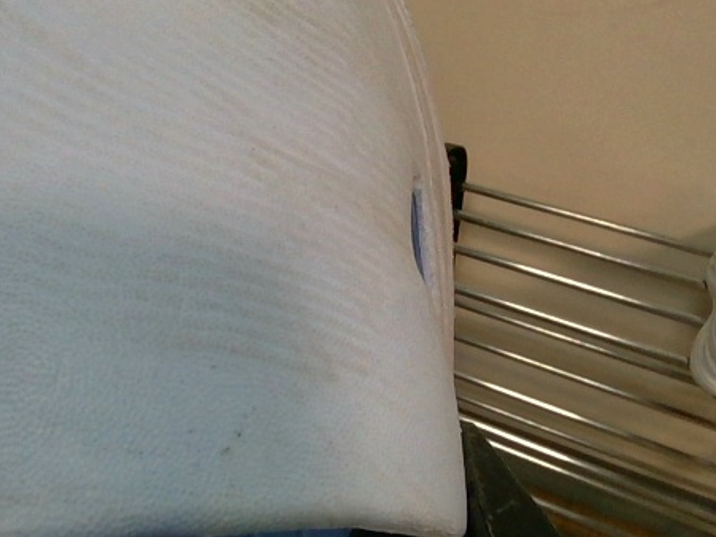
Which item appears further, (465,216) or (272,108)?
(465,216)

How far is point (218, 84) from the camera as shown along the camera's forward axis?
75mm

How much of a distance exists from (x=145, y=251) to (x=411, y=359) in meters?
0.03

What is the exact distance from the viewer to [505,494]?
0.07 meters

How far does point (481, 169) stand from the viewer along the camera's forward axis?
1.913 feet

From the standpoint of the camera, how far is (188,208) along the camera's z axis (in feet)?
0.23

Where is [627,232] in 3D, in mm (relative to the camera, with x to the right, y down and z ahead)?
(229, -30, 526)

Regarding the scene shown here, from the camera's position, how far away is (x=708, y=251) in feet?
1.64

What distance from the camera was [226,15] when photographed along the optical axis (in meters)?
0.08

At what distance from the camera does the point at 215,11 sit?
8.0 centimetres

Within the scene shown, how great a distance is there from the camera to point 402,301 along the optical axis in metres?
0.07

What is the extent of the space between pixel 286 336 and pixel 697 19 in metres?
0.49

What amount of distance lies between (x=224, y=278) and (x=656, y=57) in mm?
489

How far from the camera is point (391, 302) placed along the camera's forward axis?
0.07 metres

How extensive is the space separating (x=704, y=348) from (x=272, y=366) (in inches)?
19.06

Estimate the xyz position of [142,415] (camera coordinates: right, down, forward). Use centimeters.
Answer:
(-2.1, 1.4, 6.2)

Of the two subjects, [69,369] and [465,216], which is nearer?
[69,369]

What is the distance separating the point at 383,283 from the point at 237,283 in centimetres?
1.7

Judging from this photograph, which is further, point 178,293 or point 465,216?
point 465,216

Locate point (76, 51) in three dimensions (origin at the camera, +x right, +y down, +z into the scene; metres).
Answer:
(-0.032, -0.024, 0.074)
